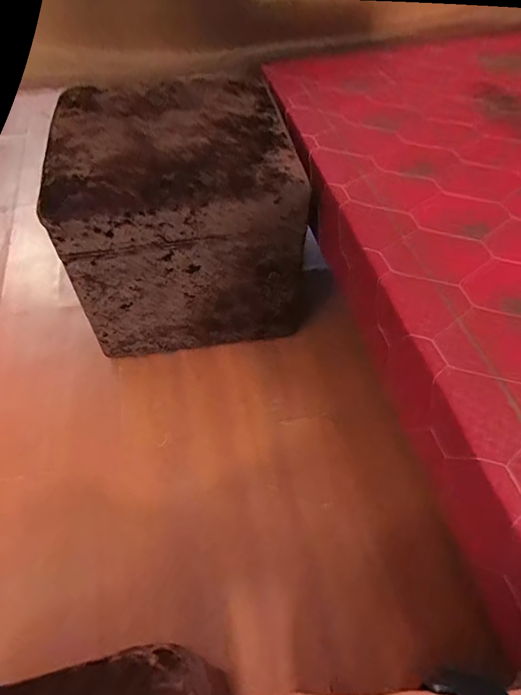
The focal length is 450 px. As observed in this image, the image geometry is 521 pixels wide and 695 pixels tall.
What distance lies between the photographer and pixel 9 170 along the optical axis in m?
1.20

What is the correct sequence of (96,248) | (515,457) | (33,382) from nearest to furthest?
(515,457)
(96,248)
(33,382)

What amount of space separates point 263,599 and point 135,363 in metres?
0.49

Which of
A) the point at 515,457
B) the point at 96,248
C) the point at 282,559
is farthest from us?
the point at 282,559

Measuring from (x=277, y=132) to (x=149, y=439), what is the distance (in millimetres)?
597

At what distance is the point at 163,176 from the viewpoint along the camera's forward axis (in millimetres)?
684

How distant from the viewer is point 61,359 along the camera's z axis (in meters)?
0.95

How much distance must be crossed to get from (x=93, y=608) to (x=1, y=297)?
27.14 inches

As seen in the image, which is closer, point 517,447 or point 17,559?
point 517,447

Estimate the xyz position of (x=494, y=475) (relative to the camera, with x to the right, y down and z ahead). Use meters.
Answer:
(0.216, 0.118, 0.419)

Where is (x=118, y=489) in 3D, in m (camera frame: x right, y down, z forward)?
(-0.259, 0.259, 0.826)

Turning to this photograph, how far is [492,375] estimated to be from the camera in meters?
0.49

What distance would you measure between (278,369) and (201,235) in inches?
14.22

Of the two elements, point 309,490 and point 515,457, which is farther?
point 309,490

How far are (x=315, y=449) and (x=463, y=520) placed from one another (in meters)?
0.36

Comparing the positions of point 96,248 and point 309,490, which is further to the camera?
point 309,490

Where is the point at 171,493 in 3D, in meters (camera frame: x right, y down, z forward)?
(-0.160, 0.263, 0.815)

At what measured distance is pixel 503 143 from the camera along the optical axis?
0.74 metres

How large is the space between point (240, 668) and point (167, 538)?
228 millimetres

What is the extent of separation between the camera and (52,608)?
2.385ft

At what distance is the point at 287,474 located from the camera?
81.2cm

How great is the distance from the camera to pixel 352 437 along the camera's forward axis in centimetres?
84.5

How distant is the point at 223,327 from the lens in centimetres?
91.0
